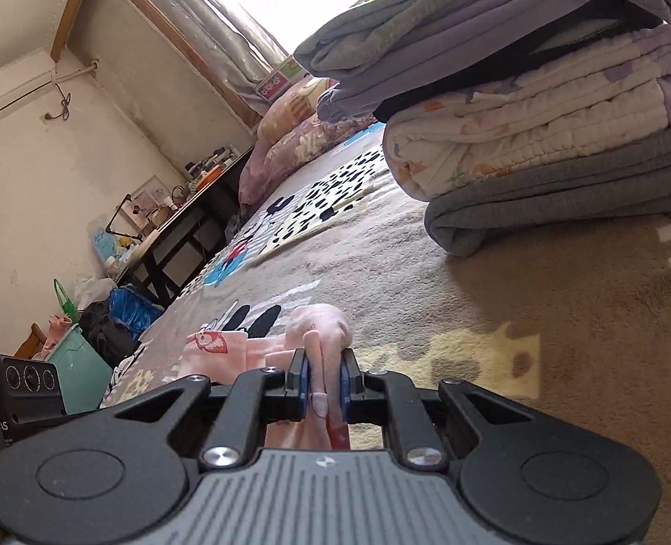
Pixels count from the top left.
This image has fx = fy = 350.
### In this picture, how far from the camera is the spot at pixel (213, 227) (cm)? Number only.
225.5

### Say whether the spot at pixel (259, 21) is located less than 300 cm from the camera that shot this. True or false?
True

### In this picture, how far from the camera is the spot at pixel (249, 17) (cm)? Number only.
125.3

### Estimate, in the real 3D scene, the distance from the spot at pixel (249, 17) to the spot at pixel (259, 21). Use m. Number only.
0.057

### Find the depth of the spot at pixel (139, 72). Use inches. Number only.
65.9

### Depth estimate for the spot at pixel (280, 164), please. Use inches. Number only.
49.0

